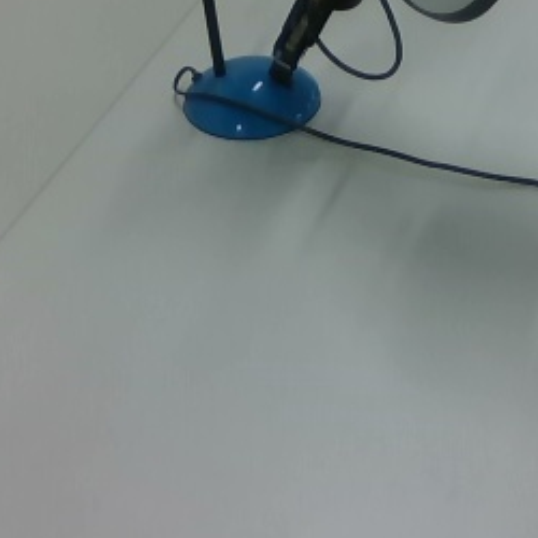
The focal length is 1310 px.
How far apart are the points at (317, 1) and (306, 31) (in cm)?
3.6
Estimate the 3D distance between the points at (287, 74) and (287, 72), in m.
0.004
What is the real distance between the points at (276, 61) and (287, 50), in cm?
8.6
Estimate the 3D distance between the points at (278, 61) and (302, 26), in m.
0.082
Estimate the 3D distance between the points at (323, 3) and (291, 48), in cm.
5.1
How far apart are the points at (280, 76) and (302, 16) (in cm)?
10.2
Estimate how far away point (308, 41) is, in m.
1.249
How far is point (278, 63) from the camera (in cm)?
128.4
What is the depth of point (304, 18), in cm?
120.6
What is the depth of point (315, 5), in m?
1.191
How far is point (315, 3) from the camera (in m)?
1.190
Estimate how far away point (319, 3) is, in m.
1.189
